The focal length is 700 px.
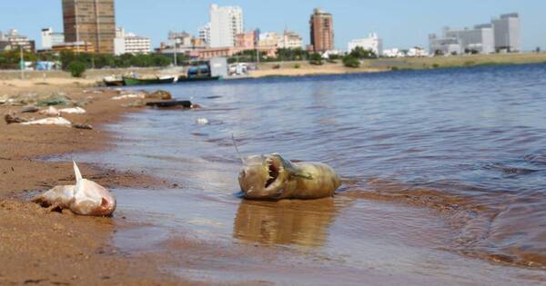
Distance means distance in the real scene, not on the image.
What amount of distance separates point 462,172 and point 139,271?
6092 mm

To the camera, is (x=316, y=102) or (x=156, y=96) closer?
(x=316, y=102)

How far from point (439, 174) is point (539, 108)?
11.5 meters

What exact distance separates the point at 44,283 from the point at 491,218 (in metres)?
4.55

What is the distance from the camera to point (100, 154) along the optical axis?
11.2m

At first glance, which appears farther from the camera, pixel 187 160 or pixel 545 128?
pixel 545 128

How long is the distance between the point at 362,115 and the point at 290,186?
13.9 metres

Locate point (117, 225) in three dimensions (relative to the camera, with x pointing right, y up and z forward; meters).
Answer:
(-1.19, -0.63, 5.36)

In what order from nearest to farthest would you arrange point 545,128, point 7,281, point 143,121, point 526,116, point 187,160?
point 7,281 → point 187,160 → point 545,128 → point 526,116 → point 143,121

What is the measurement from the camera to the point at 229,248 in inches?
195

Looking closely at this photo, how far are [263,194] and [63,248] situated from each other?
319 cm

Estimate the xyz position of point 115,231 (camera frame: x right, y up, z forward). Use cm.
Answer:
(-116, -65, 514)

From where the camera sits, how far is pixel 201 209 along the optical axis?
670 centimetres

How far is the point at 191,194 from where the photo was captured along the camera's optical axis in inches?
298

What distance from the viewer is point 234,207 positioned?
696cm

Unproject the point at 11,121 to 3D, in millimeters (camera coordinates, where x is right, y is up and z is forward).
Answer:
(-5727, 478, 15344)

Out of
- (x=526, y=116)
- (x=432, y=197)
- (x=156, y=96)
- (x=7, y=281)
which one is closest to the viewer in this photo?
(x=7, y=281)

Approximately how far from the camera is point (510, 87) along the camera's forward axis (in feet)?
117

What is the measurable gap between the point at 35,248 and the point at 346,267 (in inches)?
77.3

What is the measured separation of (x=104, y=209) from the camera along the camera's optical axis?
5.57 m

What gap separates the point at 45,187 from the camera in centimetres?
700

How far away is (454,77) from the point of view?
64125 millimetres

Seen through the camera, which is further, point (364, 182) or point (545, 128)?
point (545, 128)
